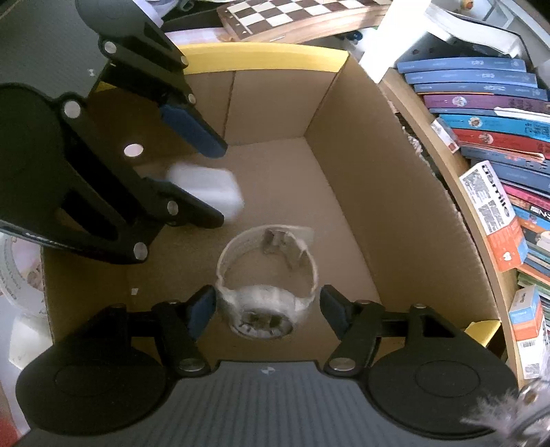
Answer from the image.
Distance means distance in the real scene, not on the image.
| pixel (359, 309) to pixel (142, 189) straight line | 10.0 cm |
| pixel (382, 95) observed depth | 15.6 cm |
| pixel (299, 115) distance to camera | 23.1 cm |
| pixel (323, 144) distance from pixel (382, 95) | 8.9 cm |
